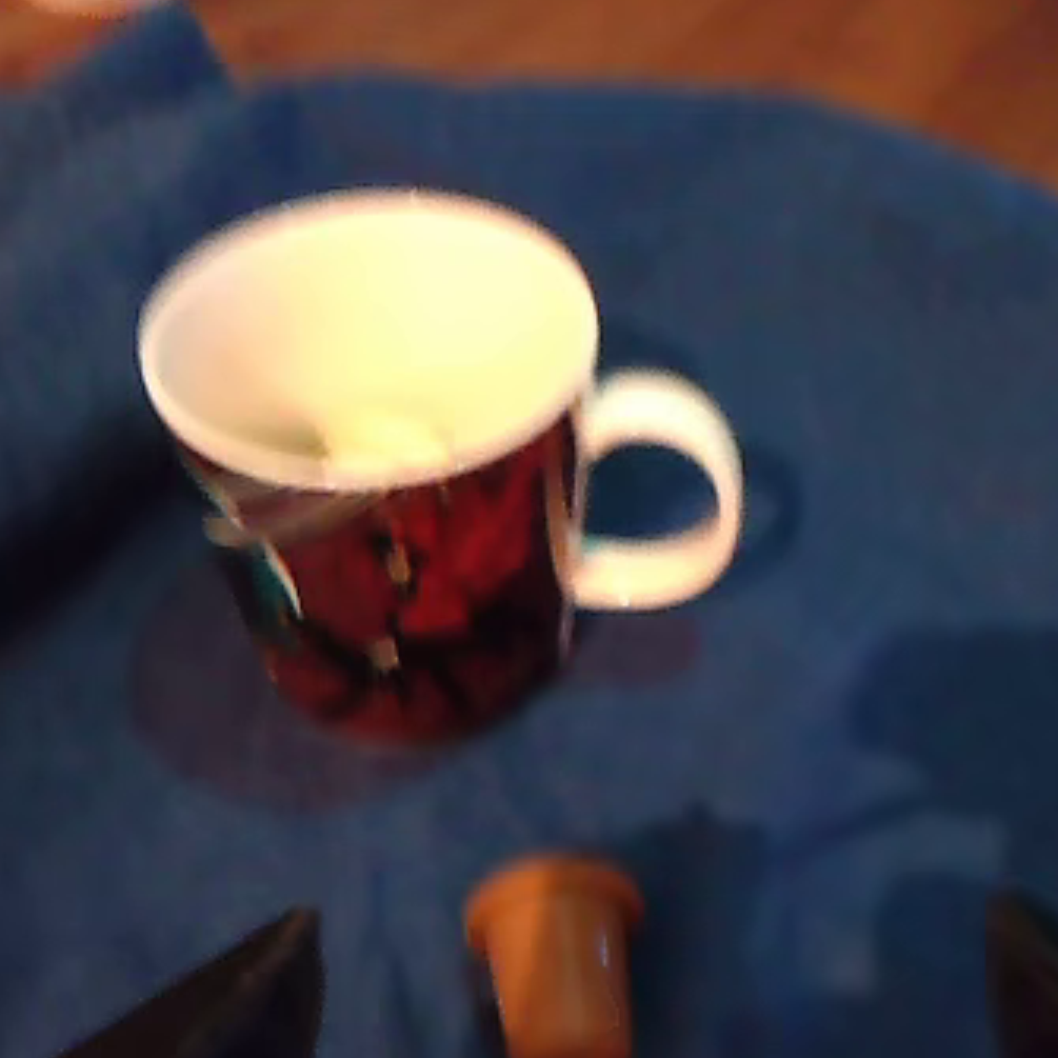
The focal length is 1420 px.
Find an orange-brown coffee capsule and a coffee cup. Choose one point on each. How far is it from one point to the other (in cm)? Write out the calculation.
Orange-brown coffee capsule: at (560, 971), depth ≈ 22.8 cm
Coffee cup: at (396, 465), depth ≈ 23.0 cm
Difference across the image ≈ 8.6 cm
Depth difference = 23.0 - 22.8 = 0.2 cm
Distance = sqrt(difference across the image^2 + depth difference^2) = sqrt(8.6^2 + 0.2^2) = 8.6 cm
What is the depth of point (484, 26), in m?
0.50
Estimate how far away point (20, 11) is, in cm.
49.1
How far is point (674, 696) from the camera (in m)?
0.29
